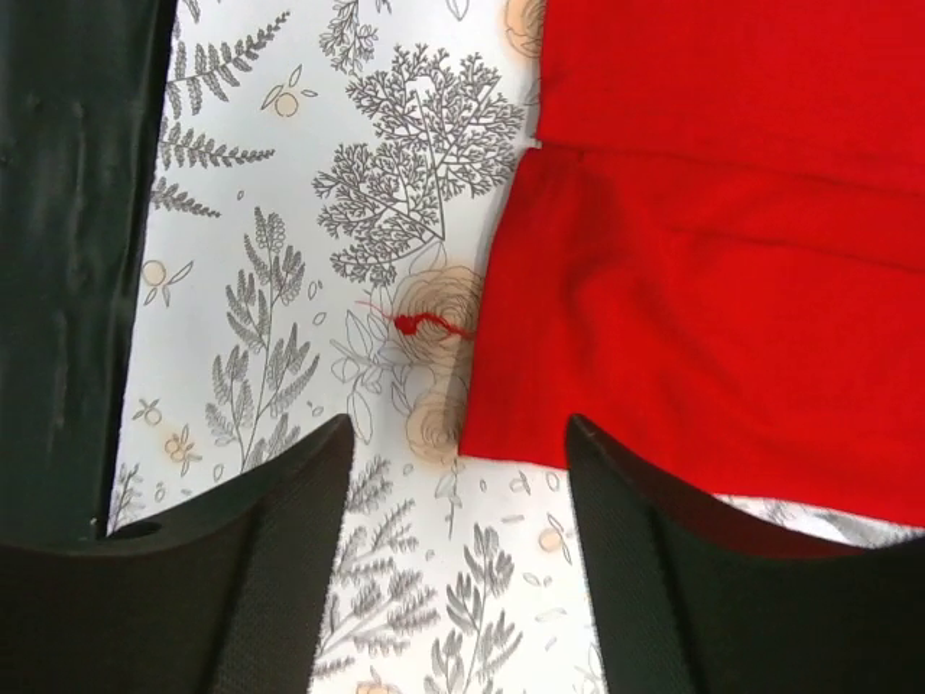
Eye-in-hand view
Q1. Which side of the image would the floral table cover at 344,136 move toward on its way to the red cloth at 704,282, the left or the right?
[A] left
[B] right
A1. B

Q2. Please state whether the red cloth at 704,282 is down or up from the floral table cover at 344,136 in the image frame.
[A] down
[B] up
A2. A

